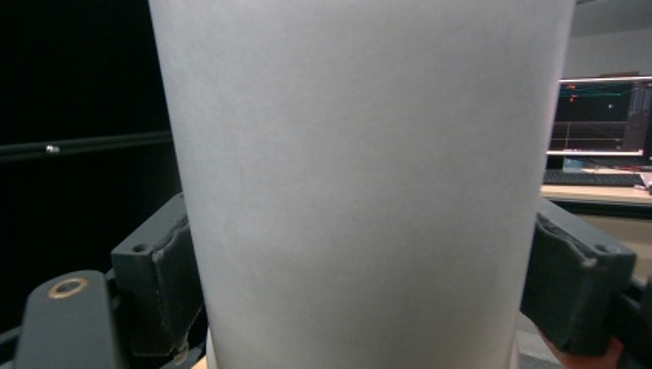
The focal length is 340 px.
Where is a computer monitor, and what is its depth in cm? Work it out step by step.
Position in the image: (600, 126)
Edge pixels: (598, 79), (598, 157)
Size in the image = 157 - 79 = 78 px
Real size: about 34.6 cm
Depth = focal length * real size / size in the image = 340 * 34.6 / 78 = 150.8 cm
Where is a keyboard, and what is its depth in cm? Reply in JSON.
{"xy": [555, 177], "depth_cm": 142.3}
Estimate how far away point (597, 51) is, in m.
3.034
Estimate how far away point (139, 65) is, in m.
1.099
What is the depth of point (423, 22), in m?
0.039
